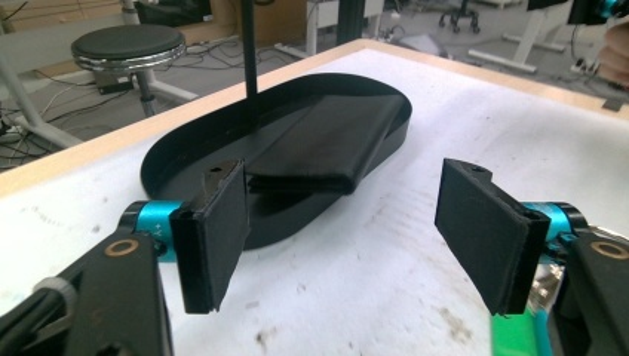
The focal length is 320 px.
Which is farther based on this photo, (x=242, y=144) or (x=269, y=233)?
(x=242, y=144)

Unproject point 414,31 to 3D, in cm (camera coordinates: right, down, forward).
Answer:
(92.3, -135.3, 296.3)

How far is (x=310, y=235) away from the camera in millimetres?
245

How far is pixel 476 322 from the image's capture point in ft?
0.641

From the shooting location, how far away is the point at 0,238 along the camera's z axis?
23.4 centimetres

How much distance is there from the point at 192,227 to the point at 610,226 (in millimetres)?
332

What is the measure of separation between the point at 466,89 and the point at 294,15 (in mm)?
2249

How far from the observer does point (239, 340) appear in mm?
183

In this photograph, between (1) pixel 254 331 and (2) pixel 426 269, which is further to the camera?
(2) pixel 426 269

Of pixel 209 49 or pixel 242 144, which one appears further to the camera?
pixel 209 49

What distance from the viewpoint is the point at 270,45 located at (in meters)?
2.465

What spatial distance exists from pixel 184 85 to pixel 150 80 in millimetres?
199

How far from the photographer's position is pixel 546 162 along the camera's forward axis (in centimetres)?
33.0

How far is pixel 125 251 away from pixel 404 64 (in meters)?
0.548

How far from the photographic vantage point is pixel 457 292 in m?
0.211

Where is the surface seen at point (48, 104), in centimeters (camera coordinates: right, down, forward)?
(-141.2, -39.0, 169.0)

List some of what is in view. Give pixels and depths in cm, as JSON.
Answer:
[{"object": "pouch", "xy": [327, 146], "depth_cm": 26.1}, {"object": "tray", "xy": [184, 149], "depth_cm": 30.9}]

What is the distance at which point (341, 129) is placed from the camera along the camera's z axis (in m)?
0.285
